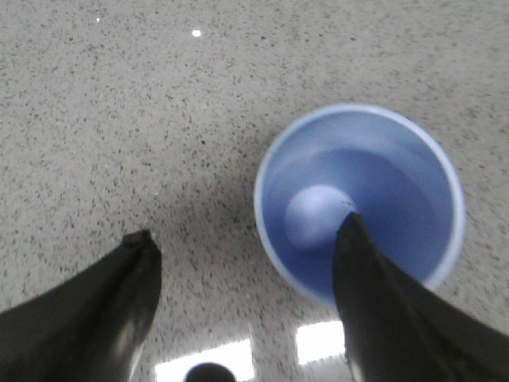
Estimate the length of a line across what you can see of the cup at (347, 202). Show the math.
Physical span ≈ 7.8 cm
Edges: (255, 217), (459, 185)
Span in the image = √((459 − 255)² + (217 − 185)²) = 206 px
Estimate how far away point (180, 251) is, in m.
0.253
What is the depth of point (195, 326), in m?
0.243
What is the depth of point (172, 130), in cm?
27.1
